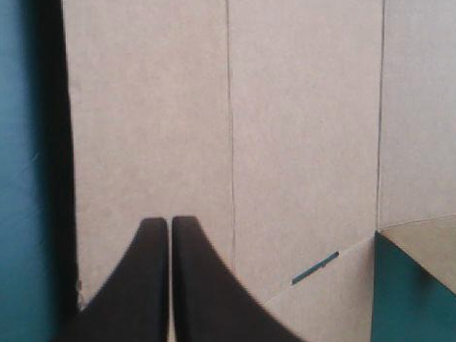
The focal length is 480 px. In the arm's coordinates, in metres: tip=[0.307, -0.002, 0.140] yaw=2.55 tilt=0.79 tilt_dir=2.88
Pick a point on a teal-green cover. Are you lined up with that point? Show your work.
Teal-green cover: at (428, 335)
Spot straight below the gripper: (46, 205)
Error right in the image: about 0.370 m
Error up in the image: about -0.202 m
Image right, in the arm's axes = (cos(yaw), sin(yaw)) = (cos(2.55), sin(2.55)) = (-0.830, 0.558)
Image up, in the arm's axes = (-sin(yaw), cos(yaw)) = (-0.558, -0.830)
Move = error right * image right + error up * image up = 0.370 * (-0.830, 0.558) + (-0.202) * (-0.558, -0.830) = (-0.194, 0.374) m
Goal = tip + move = (0.307, -0.002) + (-0.194, 0.374) = (0.113, 0.372) m
Distance to move = sqrt((-0.194)^2 + 0.374^2) = 0.421 m
Lined up (within 0.02 m)? 0.421 >= 0.02, so no
